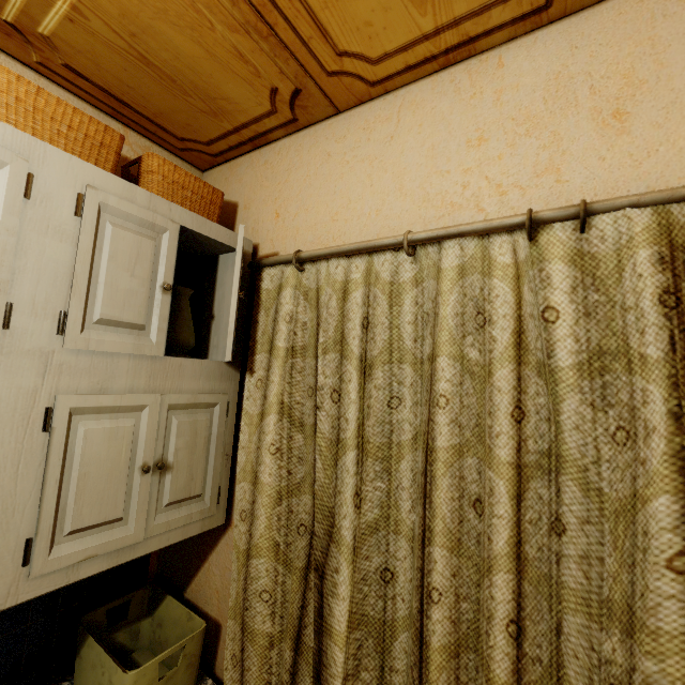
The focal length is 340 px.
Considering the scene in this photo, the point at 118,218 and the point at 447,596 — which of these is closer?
the point at 447,596

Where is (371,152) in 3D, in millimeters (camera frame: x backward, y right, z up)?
(-1185, 102, 657)

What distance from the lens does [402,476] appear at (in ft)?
3.07

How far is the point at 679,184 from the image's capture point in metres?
0.73

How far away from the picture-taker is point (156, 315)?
108cm

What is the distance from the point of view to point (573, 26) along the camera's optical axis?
88cm

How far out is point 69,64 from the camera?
1156 millimetres

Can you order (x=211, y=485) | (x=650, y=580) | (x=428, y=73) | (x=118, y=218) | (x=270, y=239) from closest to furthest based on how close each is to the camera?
(x=650, y=580)
(x=118, y=218)
(x=428, y=73)
(x=211, y=485)
(x=270, y=239)

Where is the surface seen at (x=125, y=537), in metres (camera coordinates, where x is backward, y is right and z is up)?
(-1.00, -0.63, -0.57)

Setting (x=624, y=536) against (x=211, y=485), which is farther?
(x=211, y=485)

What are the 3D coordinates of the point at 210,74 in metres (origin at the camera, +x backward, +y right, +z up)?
(-1.15, -0.44, 0.90)

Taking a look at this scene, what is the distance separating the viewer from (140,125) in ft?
4.70

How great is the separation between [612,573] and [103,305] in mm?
1302

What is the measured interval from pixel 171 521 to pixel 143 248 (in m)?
0.88

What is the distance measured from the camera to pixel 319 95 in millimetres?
1208

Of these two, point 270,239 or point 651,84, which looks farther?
point 270,239

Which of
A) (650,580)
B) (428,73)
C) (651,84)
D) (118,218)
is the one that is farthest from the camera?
(428,73)

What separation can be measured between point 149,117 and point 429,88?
110cm

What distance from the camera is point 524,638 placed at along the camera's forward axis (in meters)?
0.71

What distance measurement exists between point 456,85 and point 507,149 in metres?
0.29

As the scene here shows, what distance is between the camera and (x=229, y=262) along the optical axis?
1.39 meters

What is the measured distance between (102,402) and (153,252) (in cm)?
47

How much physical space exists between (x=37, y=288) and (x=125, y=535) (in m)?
0.72
